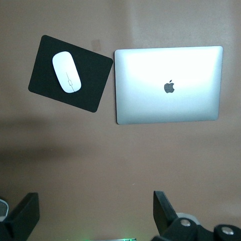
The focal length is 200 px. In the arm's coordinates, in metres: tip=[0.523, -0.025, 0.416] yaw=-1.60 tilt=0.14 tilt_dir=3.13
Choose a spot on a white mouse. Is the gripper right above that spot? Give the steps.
White mouse: pixel (67, 80)
Going straight down, the gripper lands at: (105, 112)
Error right in the image ≈ -0.102 m
Error up in the image ≈ 0.095 m
Image right, in the arm's axes = (cos(yaw), sin(yaw)) = (cos(-1.60), sin(-1.60)) = (-0.029, -1.000)
Image up, in the arm's axes = (-sin(yaw), cos(yaw)) = (1.000, -0.029)
Move = error right · image right + error up · image up = -0.102 · (-0.029, -1.000) + 0.095 · (1.000, -0.029) = (0.098, 0.099) m
Goal = tip + move = (0.523, -0.025) + (0.098, 0.099) = (0.621, 0.074) m
Distance to move = √(0.098² + 0.099²) = 0.139 m
Lined up (within 0.02 m)? 0.139 ≥ 0.02, so no
